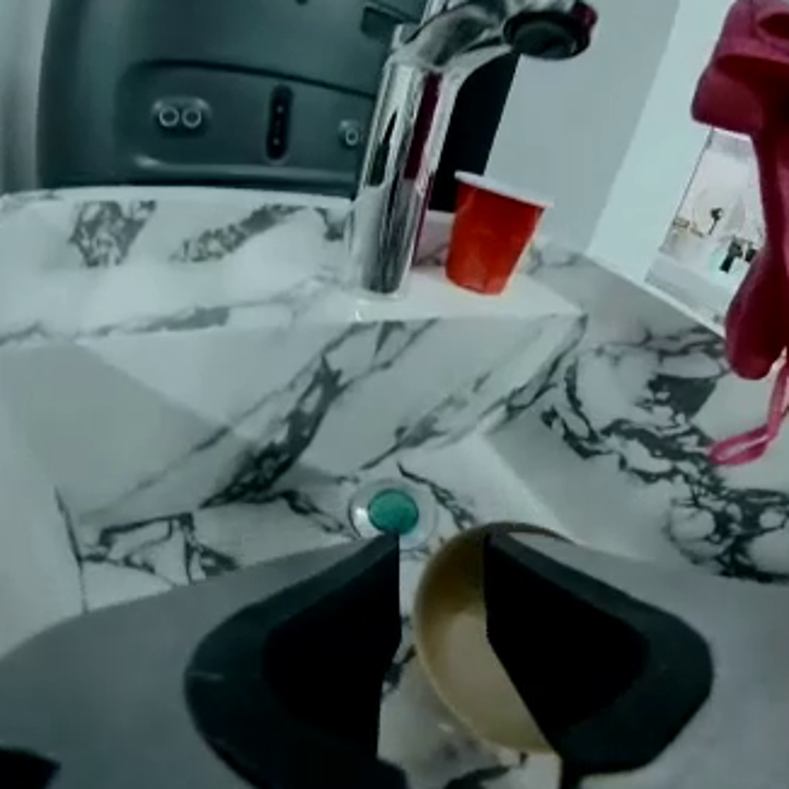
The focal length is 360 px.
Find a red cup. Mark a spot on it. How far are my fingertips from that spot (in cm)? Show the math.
Where the fingertips would meet: at (466, 527), depth ≈ 11.0 cm
Red cup: at (492, 243), depth ≈ 24.5 cm
Forward = object depth - fingertip depth = 24.5 - 11.0 = 13.5 cm
Right of the fingertips ≈ 2.7 cm
Down from the fingertips ≈ -13.4 cm
Total distance = √(forward² + right² + down²) = √(13.5² + 2.7² + (-13.4)²) = 19.2 cm
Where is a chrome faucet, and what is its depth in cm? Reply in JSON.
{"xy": [427, 107], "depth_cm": 16.6}
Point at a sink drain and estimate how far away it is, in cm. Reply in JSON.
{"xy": [388, 516], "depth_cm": 23.8}
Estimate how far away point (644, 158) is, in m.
0.396
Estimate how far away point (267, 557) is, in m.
0.188
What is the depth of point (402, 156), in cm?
17.9
